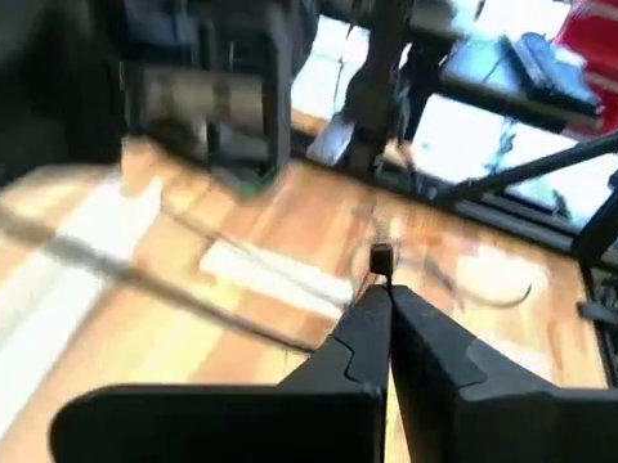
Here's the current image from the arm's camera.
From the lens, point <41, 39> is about 6.0 inches away.
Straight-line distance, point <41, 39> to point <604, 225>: 26.2 inches.
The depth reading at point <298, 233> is 21.6 inches.
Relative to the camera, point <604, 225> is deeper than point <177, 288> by 4.2 inches.
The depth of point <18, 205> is 19.8 inches.
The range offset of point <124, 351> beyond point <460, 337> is 12.8 inches.
